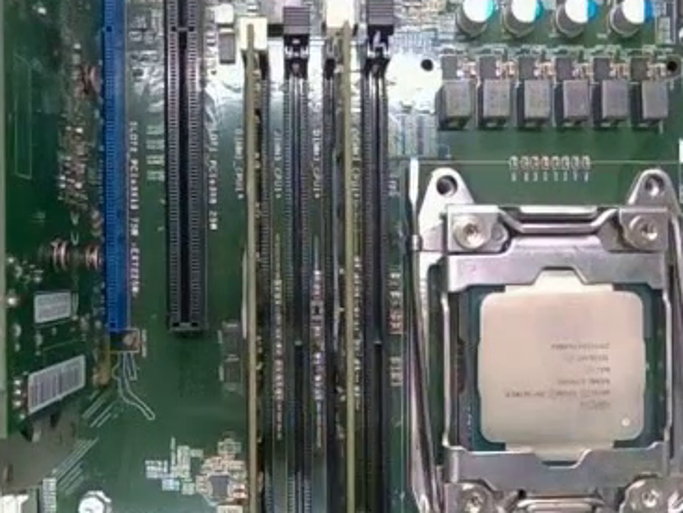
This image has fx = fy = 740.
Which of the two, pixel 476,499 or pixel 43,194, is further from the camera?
That's pixel 476,499.
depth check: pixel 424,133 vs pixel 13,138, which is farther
That would be pixel 424,133.
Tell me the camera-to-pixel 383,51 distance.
I'd estimate 7.3 inches.
